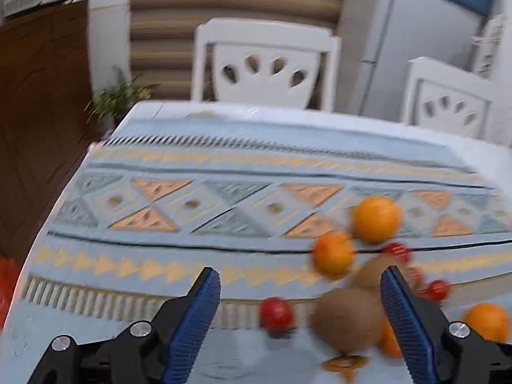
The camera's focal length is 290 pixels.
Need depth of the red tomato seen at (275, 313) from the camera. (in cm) 22.9
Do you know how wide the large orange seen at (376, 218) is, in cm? 5.7
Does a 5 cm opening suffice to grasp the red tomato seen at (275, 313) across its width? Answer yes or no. Yes.
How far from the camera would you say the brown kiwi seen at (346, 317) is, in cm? 21.5
